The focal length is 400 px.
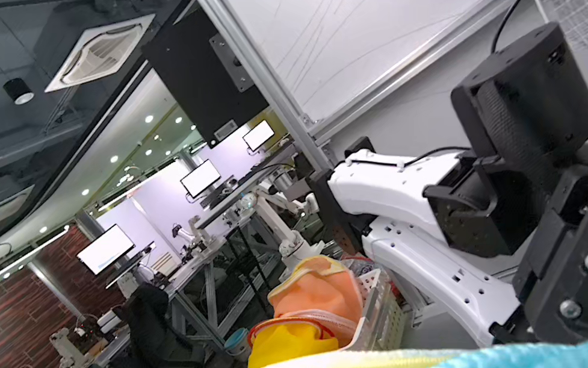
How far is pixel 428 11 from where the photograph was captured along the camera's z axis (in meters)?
0.62

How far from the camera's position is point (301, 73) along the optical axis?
29.27 inches

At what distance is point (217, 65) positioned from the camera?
882 millimetres

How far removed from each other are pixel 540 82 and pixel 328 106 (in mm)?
539

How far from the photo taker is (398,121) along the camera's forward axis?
70.6 cm

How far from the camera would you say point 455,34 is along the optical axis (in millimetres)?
611

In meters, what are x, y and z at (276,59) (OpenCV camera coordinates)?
(-0.026, -0.200, 0.753)

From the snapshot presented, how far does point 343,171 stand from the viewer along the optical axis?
0.47m

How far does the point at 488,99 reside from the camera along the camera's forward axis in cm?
22.8

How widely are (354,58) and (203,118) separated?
0.35 m

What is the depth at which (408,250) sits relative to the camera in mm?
439

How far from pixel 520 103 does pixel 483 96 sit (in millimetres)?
20

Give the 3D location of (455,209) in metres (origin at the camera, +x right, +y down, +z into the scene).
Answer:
(0.129, 0.020, 0.312)

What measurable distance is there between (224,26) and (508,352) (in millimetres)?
741

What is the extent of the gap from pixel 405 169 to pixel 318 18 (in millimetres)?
395

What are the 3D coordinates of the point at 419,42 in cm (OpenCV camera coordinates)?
(19.6, -19.9, 64.0)

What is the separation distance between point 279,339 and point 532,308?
62.3 centimetres

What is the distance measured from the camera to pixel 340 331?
0.70 metres
